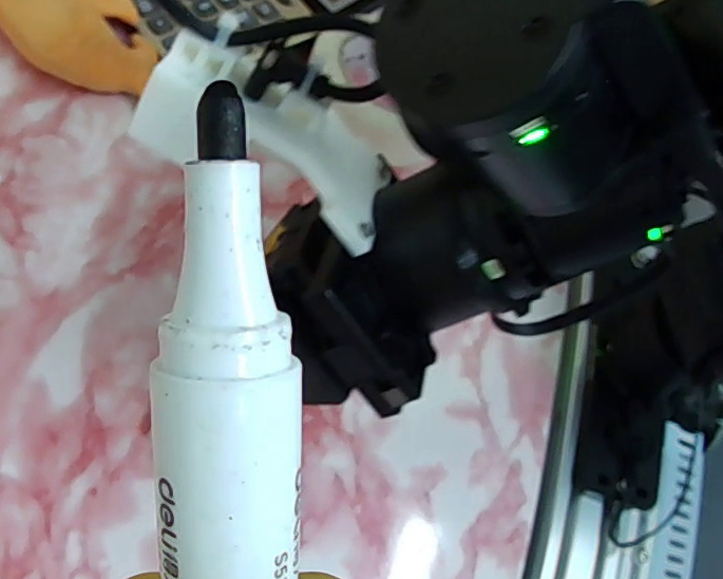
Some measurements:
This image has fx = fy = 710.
### Is the smooth white pen seen at 225,387 out past 30 mm from the camera?
[A] Yes [B] No
A

### The point at 279,361 and the point at 479,156: which is further from the camera?
[A] the point at 279,361 [B] the point at 479,156
B

### how much behind the point at 224,355 is the point at 573,201
[A] 119 mm [B] 261 mm [C] 1261 mm [D] 573 mm
A

### Let me check the distance from the smooth white pen seen at 225,387 to the point at 279,361. (in millimeters) A rough figure will do.
6 mm.

### From the camera's point of view, which is nearer: the point at 413,226 or the point at 594,446?
[A] the point at 413,226 [B] the point at 594,446
A

